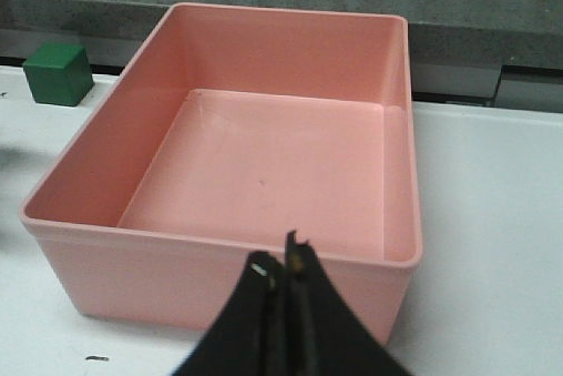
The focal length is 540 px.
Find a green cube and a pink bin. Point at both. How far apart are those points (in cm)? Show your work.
Green cube: pixel (58, 71), depth ≈ 57.2 cm
Pink bin: pixel (252, 125), depth ≈ 56.3 cm
Gap in the image plane ≈ 21.0 cm
Depth gap = 57.2 − 56.3 = 0.9 cm
Distance = √(gap in the image plane² + depth gap²) = √(21.0² + 0.9²) = 21.0 cm
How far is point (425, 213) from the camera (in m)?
0.47
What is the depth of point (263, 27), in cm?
55.8
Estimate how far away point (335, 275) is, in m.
0.31
